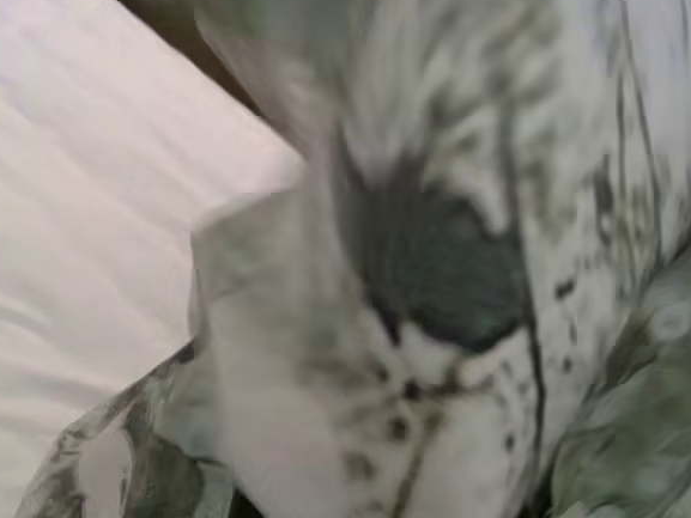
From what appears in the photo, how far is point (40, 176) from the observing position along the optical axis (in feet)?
1.98

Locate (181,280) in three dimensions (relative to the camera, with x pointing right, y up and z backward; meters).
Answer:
(-0.124, -0.016, -0.581)

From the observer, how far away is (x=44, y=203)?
586 mm

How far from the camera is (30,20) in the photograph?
0.73 metres

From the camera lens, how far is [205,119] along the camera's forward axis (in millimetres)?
720

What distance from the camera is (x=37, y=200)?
586 mm

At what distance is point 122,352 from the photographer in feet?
1.71

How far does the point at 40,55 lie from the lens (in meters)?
0.70

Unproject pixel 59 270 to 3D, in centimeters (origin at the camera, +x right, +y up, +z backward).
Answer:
(-20.7, -0.8, -54.9)

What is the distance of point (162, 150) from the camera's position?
0.67 m

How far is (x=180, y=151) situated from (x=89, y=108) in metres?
0.09

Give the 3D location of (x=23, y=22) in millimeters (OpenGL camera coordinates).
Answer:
(-303, 222, -726)

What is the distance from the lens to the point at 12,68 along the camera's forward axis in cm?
67.7
